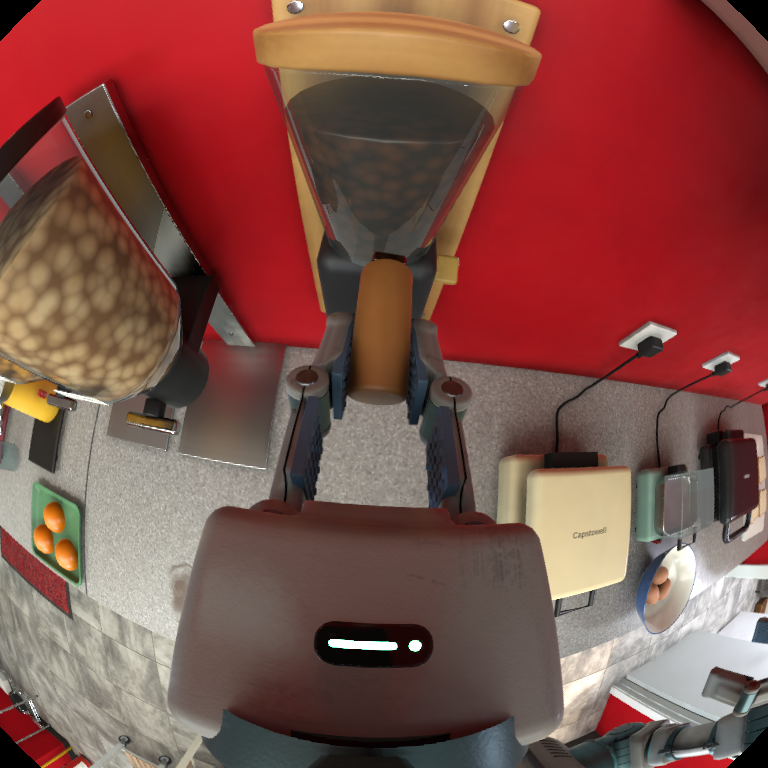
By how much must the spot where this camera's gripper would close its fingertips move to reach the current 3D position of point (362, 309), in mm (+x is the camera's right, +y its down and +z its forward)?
(-7, -18, -12)

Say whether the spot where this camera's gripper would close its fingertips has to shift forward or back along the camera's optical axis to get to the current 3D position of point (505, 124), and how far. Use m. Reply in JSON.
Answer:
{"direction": "forward", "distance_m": 0.021}

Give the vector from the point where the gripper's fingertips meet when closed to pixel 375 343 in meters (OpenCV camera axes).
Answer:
(-0.001, -0.003, -0.021)

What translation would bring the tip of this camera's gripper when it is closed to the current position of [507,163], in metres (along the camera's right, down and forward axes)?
(0.100, -0.164, 0.054)

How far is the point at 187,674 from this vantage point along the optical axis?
2.7 cm

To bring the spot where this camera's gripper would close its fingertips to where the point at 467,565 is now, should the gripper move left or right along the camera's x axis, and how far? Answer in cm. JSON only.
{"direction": "right", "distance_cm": 1.7}

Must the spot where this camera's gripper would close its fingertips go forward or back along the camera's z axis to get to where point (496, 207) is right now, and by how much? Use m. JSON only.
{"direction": "forward", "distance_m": 0.101}

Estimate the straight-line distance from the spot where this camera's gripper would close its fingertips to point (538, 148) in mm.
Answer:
210

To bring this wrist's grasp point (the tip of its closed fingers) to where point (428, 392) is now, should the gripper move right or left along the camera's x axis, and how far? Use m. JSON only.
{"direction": "right", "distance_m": 0.019}

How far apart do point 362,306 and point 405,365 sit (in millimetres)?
31

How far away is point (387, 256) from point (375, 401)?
0.216 ft

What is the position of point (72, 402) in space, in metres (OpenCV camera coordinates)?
(-0.439, 0.026, 0.278)

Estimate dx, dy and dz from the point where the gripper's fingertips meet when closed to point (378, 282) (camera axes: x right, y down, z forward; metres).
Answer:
(-0.001, -0.030, -0.012)

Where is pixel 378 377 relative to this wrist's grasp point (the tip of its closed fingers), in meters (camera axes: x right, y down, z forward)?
(0.000, 0.010, -0.025)

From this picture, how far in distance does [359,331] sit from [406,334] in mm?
19

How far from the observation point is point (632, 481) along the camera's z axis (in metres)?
0.510

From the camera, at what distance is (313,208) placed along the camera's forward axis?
0.779 feet

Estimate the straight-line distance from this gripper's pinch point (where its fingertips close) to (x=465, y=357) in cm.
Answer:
44.9

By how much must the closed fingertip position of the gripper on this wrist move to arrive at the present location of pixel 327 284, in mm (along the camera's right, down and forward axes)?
(-36, -54, 63)

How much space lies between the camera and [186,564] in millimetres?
413
